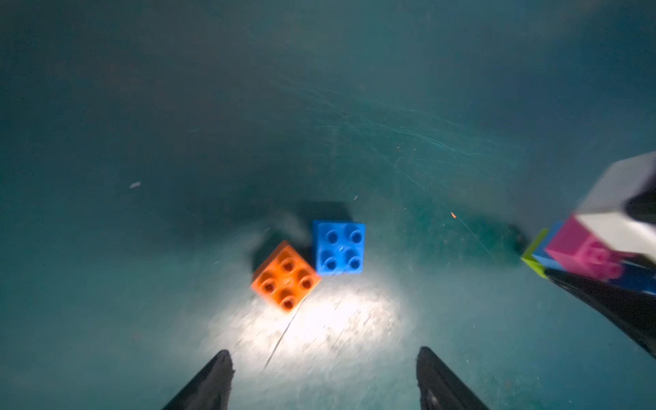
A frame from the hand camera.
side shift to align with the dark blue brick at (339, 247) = 0.009 metres to the right
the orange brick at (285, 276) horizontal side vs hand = Left
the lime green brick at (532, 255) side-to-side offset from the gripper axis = 0.175 metres to the right
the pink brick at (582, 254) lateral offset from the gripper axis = 0.167 metres to the right
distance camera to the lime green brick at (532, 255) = 0.193 metres
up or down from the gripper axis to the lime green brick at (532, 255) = Down
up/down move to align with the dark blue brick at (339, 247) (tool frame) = 0.006 metres up
